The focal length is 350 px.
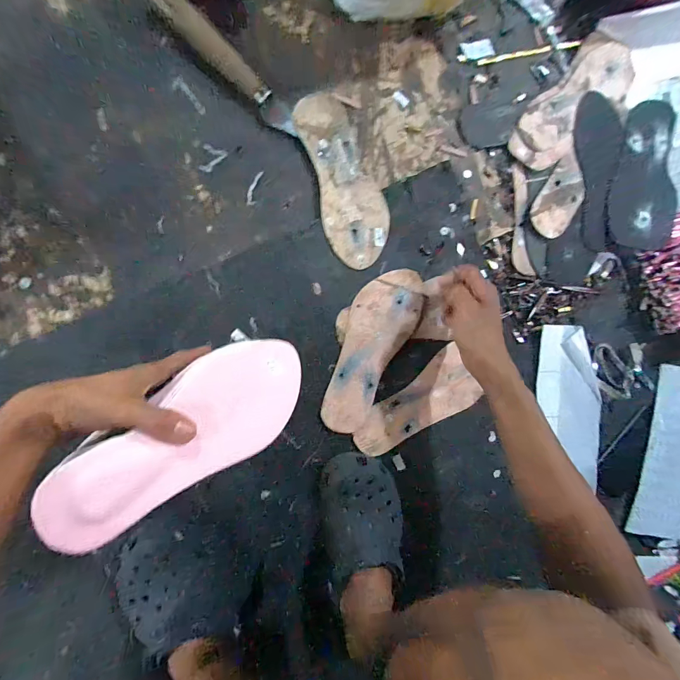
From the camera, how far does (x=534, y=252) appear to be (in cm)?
53.6

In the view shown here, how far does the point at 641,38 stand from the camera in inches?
22.95

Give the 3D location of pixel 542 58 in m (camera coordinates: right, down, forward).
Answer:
(0.314, -0.435, 0.542)

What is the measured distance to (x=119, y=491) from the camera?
0.306m

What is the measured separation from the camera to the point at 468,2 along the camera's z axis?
504 mm

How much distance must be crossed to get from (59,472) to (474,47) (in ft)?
2.340

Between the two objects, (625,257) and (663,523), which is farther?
(663,523)

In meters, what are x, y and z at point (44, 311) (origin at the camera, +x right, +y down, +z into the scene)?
(-0.365, -0.035, 0.432)

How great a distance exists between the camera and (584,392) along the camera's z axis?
560 mm

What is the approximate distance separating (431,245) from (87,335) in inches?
18.38

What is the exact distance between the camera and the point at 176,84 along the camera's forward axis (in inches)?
17.35

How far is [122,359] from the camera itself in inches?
17.33

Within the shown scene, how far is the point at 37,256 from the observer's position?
428mm

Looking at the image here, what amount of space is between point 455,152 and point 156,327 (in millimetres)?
478

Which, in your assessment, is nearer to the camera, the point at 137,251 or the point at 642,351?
the point at 137,251

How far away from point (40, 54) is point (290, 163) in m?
0.312

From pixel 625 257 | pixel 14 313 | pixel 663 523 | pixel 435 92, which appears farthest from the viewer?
pixel 663 523

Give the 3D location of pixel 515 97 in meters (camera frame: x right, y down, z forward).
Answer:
(0.265, -0.367, 0.529)

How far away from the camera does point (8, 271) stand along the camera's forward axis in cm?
42.7

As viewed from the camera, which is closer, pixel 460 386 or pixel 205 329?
pixel 205 329

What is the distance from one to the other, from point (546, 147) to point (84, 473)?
70.0 cm

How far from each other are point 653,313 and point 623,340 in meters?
0.063

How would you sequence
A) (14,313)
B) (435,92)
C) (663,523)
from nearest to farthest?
1. (14,313)
2. (435,92)
3. (663,523)
